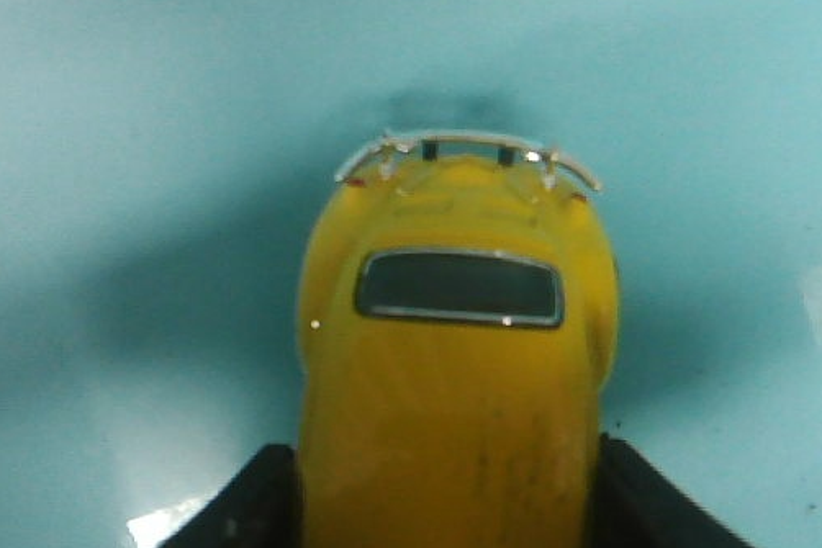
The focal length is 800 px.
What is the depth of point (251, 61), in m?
0.14
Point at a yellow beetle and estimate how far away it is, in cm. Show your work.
Location: (460, 291)
Endpoints: (301, 429), (597, 450)
Span in pixels = √((597 - 301)² + (450 - 429)²) = 297 px
Physical span ≈ 4.0 cm
Distance from the camera = focal length × physical span / span in pixels = 800 × 4.0 / 297 = 10.8 cm
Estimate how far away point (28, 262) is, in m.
0.14
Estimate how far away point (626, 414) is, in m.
0.16
